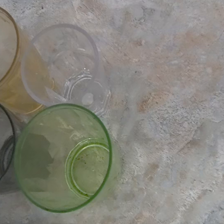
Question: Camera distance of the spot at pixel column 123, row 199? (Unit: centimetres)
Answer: 25.9 centimetres

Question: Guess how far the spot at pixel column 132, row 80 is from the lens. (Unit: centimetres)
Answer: 29.2 centimetres

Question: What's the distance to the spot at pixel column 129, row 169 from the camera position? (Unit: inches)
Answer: 10.5 inches

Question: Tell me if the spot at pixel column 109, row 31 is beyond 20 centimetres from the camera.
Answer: yes

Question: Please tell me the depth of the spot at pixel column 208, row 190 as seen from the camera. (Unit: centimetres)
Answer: 24.1 centimetres

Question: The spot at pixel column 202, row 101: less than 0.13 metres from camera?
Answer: no

